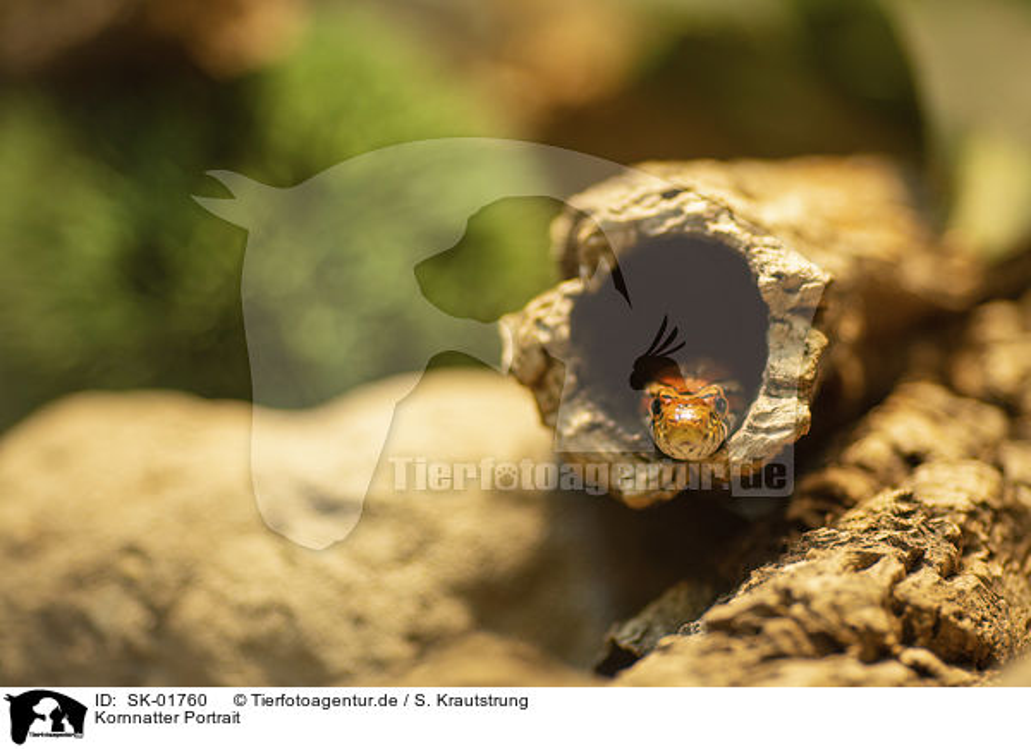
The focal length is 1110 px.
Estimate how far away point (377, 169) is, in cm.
35.5
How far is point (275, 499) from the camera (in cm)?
29.2
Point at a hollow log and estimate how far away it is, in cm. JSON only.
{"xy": [729, 303], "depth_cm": 23.9}
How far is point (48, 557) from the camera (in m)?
0.301
